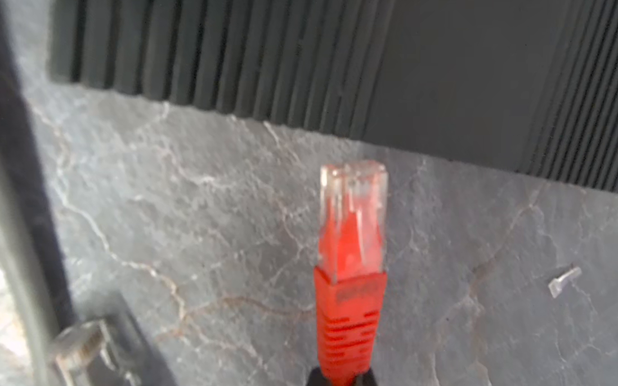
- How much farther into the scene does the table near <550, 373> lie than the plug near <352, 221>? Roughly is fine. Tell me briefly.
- Estimated 7 centimetres.
